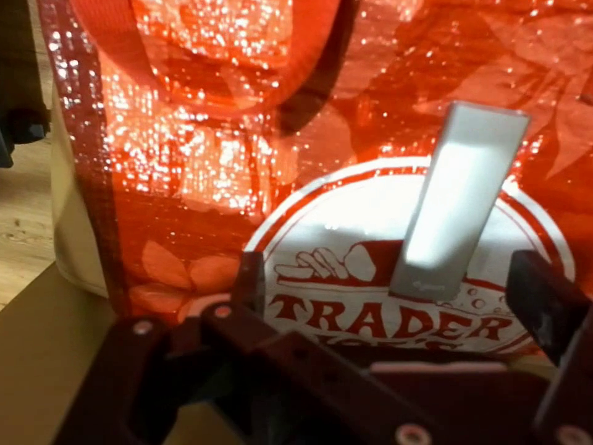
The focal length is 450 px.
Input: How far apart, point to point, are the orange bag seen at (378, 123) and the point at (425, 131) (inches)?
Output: around 0.7in
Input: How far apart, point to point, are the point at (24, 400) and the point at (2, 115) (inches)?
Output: around 21.8in
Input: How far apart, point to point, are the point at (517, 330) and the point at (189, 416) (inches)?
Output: around 6.6in
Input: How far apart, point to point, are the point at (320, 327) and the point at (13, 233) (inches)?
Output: around 29.3in
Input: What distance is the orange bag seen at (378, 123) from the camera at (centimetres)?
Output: around 17.7cm
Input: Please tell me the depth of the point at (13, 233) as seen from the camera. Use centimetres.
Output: around 78.7cm
